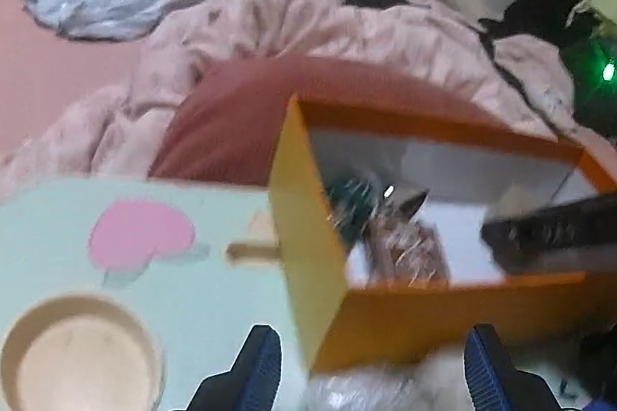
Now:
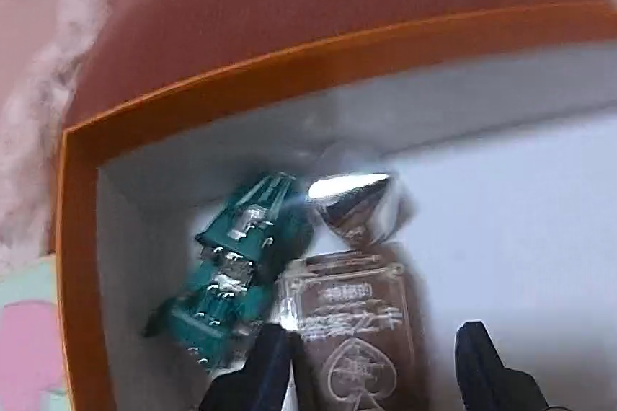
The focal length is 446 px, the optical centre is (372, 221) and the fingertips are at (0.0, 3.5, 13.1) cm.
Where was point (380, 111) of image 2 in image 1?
[422, 164]
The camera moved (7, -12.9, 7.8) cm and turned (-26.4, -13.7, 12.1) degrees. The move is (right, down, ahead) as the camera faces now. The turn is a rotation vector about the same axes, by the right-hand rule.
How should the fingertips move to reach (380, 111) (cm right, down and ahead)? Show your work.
In image 1: (422, 164)
Lens distortion: small
Corrected for the turn = (422, 164) rotated by (26.4, 13.7, -12.1) degrees = (516, -114)
Parallax in y = -114 - 111 = -225 px
Pixels from centre = -114 - 221 = -335 px
Depth = (focal length * move down - pixels from centre * move ahead) / parallax = (446 * (-12.9) - (-335) * 7.8) / (-225) = (-5753.4 - (-2613)) / (-225) = -3140.4 / (-225) = 14.0 cm
Right of the camera = (x - centre x) * depth / focal length = (380 - 372) * 14.0 / 446 = 0.3 cm
Down from the camera = (y - centre y) * depth / focal length = (111 - 221) * 14.0 / 446 = -3.5 cm
From the fingertips = (right, down, depth) - fingertips = (0.3, -3.5, 14.0) - (0.0, 3.5, 13.1) = (0.3, -7.0, 0.9) cm
If I closed now, would that point be between the fingertips? no
